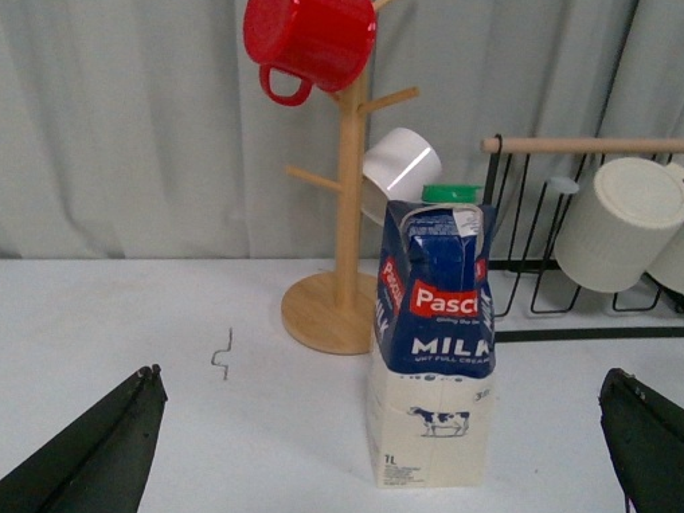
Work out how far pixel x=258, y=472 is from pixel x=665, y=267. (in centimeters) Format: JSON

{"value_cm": 38.8}

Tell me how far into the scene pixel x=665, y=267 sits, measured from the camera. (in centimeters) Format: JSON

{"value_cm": 48.2}

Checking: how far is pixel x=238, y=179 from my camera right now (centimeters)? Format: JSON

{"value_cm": 54.6}

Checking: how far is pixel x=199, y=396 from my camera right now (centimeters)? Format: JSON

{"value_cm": 43.5}

